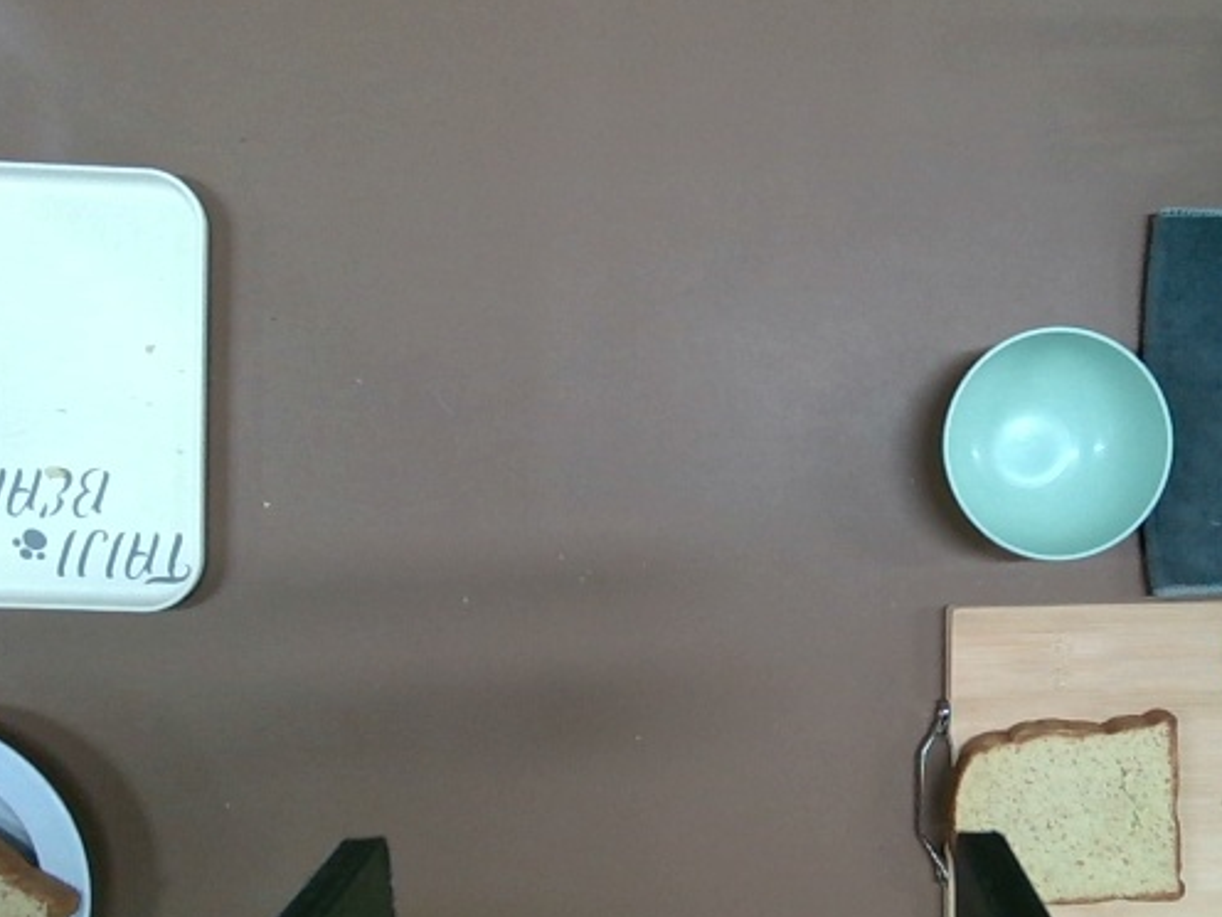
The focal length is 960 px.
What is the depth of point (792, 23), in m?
0.581
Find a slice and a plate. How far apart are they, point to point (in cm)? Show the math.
Slice: pixel (1075, 792), depth ~ 59.4 cm
Plate: pixel (75, 262), depth ~ 57.1 cm
Difference across the image ~ 69.4 cm
Depth difference = 59.4 - 57.1 = 2.3 cm
Straight-line distance = sqrt(difference across the image**2 + depth difference**2) = sqrt(69.4**2 + 2.3**2) = 69.4 cm
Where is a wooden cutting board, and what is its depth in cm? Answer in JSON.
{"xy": [1070, 659], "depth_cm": 59.1}
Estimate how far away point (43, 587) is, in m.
0.576
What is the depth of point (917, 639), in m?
0.598
